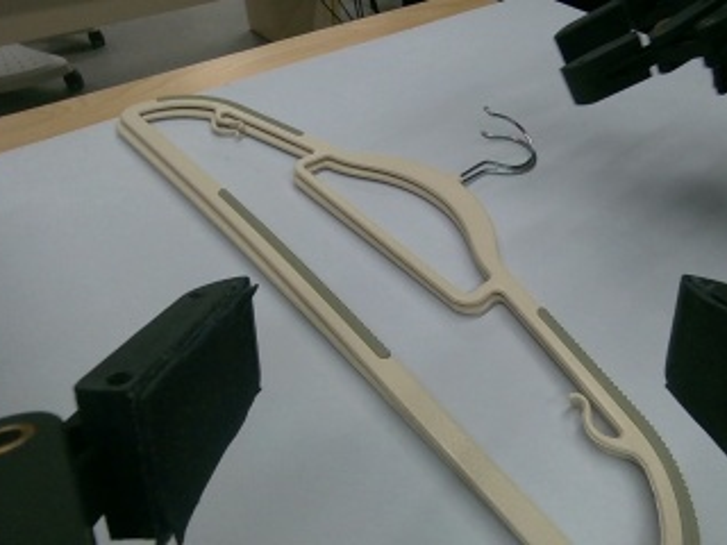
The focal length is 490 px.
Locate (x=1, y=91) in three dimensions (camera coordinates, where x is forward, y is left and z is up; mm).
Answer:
(1566, 1069, 536)

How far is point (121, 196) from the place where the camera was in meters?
0.31

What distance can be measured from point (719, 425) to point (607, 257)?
0.21m

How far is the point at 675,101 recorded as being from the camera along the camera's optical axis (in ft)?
1.28

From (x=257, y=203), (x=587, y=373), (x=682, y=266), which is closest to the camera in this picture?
(x=587, y=373)

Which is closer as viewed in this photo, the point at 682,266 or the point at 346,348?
the point at 346,348

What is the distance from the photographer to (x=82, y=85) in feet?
5.54

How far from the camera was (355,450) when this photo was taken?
19.7 cm

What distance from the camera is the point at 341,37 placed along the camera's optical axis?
20.80 inches

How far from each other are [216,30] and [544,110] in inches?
77.23

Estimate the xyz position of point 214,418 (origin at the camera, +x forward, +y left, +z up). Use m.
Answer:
(0.083, 0.024, -0.024)

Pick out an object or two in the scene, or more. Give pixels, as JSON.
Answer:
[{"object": "hanger", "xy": [332, 314]}]

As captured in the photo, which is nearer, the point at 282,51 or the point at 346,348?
the point at 346,348

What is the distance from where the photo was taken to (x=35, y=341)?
0.24 m

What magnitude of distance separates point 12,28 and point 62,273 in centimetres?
122.3

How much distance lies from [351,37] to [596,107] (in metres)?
0.28

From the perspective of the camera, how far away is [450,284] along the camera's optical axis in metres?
0.25

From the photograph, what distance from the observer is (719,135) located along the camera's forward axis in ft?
1.16
